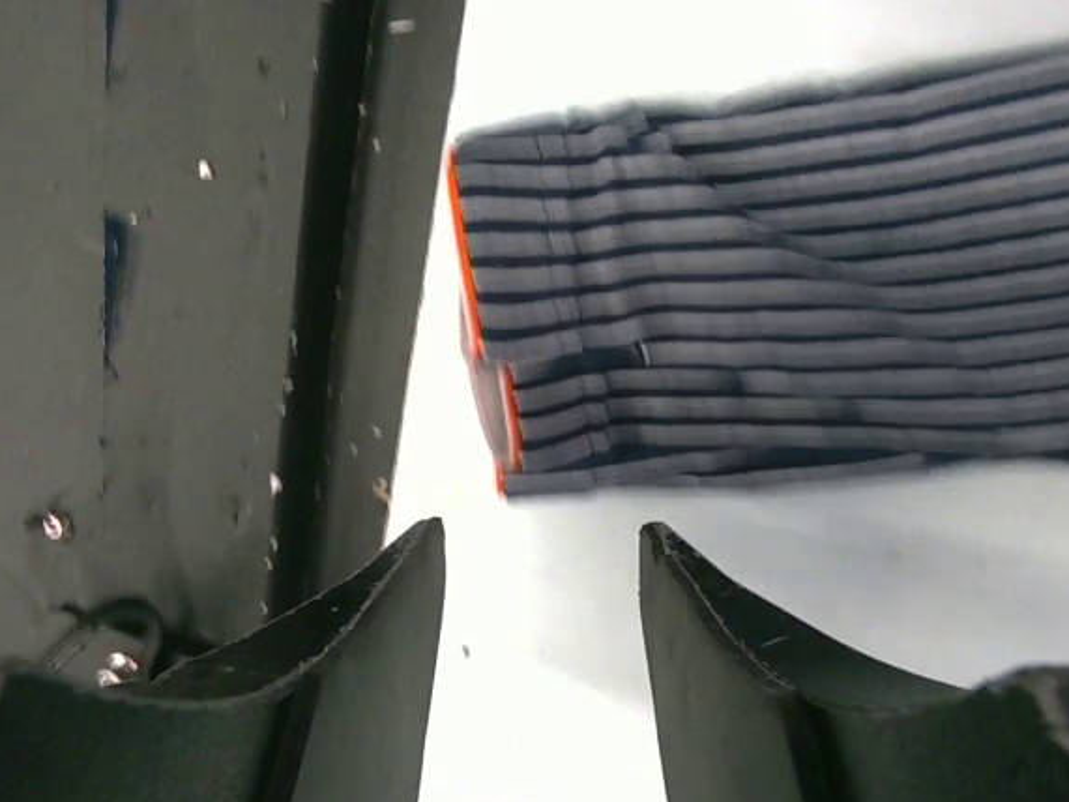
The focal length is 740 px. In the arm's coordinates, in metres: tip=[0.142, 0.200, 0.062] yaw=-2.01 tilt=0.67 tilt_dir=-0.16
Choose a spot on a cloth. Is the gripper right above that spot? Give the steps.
Cloth: pixel (877, 272)
Spot straight below the gripper: (567, 495)
Gap right in the picture ≈ 0.066 m
Gap up in the picture ≈ 0.052 m
Picture right, in the arm's axes = (cos(yaw), sin(yaw)) = (cos(-2.01), sin(-2.01)) = (-0.425, -0.905)
Picture up, in the arm's axes = (-sin(yaw), cos(yaw)) = (0.905, -0.425)
Move = gap right × picture right + gap up × picture up = 0.066 × (-0.425, -0.905) + 0.052 × (0.905, -0.425) = (0.019, -0.082) m
Goal = tip + move = (0.142, 0.200) + (0.019, -0.082) = (0.161, 0.118) m
Length of the move = √(0.019² + (-0.082)²) = 0.084 m
Lined up (within 0.02 m)? 0.084 ≥ 0.02, so no
